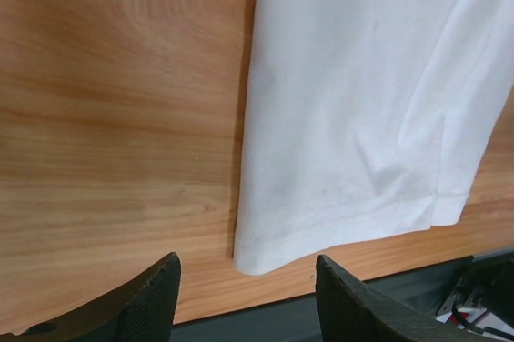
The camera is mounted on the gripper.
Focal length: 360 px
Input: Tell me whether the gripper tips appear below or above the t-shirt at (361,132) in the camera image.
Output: Below.
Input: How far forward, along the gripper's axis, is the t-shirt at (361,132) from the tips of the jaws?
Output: ~3.0 inches.
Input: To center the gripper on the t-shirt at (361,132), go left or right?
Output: Right.
